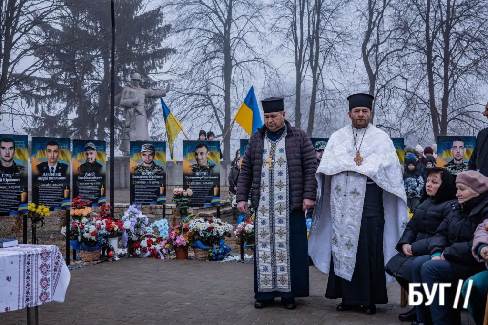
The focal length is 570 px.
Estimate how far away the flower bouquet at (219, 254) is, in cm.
896.9
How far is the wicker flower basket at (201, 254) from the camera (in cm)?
900.0
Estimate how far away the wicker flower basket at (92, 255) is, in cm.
874.2
